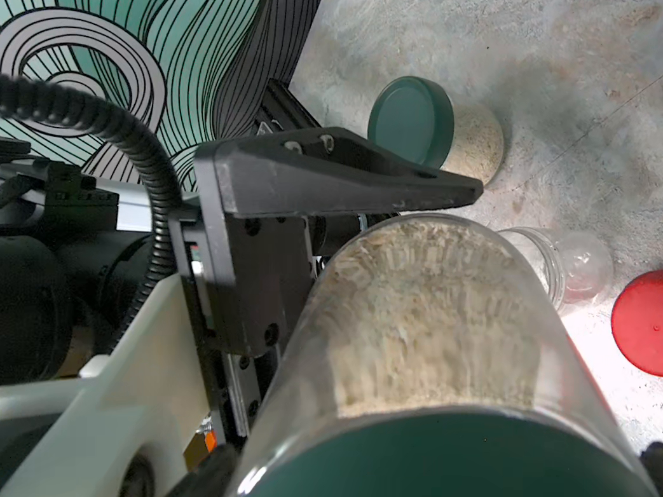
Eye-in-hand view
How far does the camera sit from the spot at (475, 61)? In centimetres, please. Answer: 41.4 centimetres, roughly.
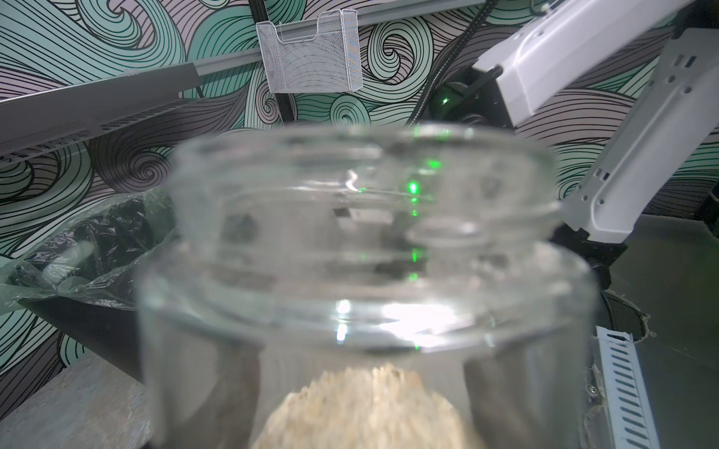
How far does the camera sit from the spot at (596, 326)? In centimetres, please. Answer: 36.8 centimetres, roughly.
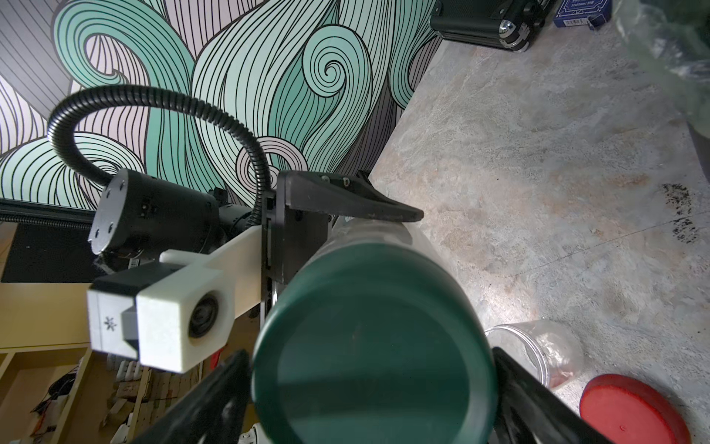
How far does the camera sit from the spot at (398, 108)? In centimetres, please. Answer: 65.2 centimetres, roughly.
